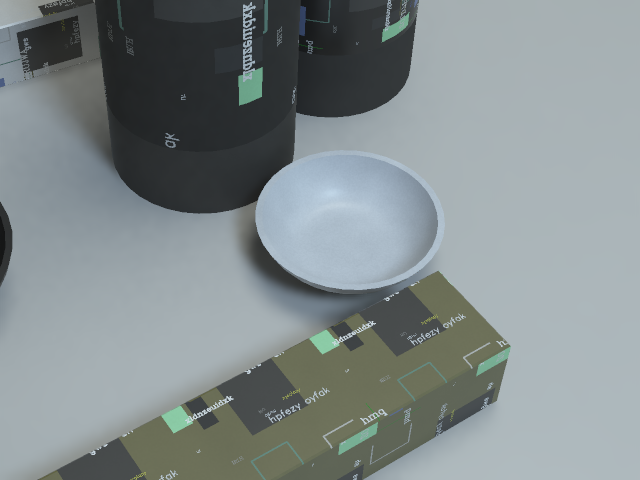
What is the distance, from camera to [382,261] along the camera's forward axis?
564mm

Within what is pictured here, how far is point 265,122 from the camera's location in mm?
558

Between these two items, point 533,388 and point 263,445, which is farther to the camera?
point 533,388

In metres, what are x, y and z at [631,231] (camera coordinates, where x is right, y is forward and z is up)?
(0.145, 0.589, 0.004)

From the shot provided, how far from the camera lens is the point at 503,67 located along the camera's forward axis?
0.663 meters

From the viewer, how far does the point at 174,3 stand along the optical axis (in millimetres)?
494

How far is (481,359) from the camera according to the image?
19.17 inches

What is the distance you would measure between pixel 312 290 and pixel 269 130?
74mm

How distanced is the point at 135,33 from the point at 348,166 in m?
0.124

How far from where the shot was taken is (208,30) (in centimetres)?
50.5

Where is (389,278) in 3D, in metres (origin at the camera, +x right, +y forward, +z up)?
(0.030, 0.552, -0.017)

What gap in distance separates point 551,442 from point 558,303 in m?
0.073

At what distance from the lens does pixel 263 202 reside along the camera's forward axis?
560 mm

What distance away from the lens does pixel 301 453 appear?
0.456 metres

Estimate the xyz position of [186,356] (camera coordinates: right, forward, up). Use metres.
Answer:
(-0.056, 0.530, -0.049)

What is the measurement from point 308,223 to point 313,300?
0.138ft

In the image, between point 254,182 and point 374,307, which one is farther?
point 254,182

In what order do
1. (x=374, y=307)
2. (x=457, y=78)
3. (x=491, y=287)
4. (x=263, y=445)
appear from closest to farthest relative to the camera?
(x=263, y=445) < (x=374, y=307) < (x=491, y=287) < (x=457, y=78)

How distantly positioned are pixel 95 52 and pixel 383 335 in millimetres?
248

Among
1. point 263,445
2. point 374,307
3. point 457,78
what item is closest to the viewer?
point 263,445

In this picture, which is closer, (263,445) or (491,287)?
(263,445)

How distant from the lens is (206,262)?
1.853ft
